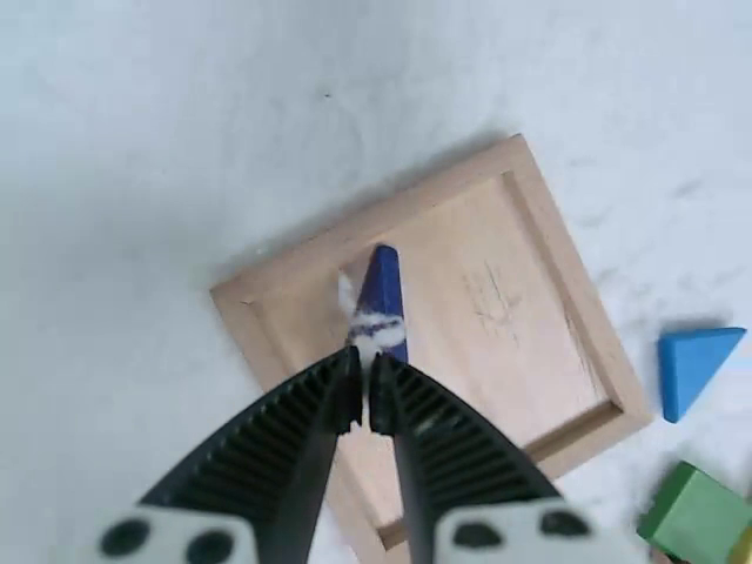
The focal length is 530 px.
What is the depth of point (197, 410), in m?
0.180
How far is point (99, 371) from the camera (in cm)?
17.3
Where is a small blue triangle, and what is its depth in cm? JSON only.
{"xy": [696, 367], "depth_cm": 20.4}
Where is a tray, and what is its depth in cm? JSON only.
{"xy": [552, 269], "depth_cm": 19.7}
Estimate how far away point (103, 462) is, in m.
0.176
